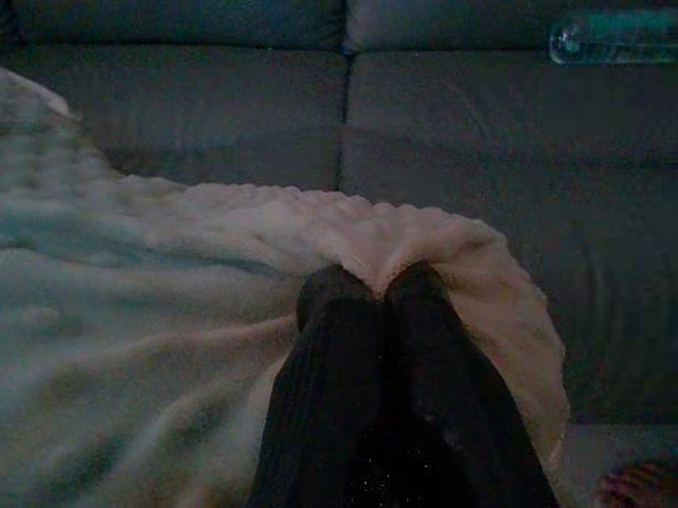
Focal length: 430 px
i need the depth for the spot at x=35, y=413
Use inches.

3.1 in

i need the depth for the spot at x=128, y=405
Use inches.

3.2 in

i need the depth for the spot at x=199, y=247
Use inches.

4.5 in

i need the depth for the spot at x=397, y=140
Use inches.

17.6 in

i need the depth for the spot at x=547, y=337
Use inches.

4.6 in

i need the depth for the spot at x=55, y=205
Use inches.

5.0 in

